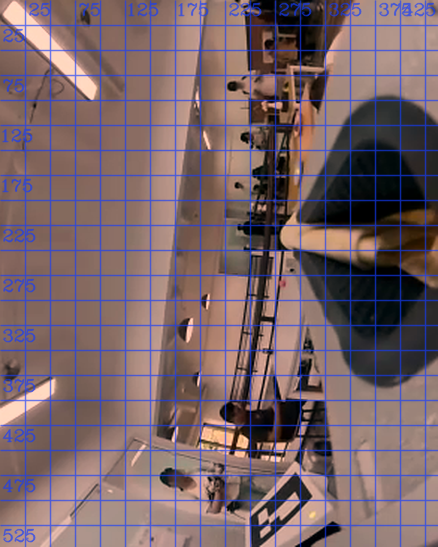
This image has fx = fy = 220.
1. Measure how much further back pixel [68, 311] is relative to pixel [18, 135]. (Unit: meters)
1.46
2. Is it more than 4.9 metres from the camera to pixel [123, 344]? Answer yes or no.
No
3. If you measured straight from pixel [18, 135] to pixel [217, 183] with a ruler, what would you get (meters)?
4.49
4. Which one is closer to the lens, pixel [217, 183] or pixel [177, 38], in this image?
pixel [177, 38]
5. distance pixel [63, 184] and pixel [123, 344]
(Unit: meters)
2.60
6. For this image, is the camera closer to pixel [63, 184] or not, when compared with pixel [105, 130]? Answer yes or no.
Yes
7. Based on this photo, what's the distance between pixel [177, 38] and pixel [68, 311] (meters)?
5.48
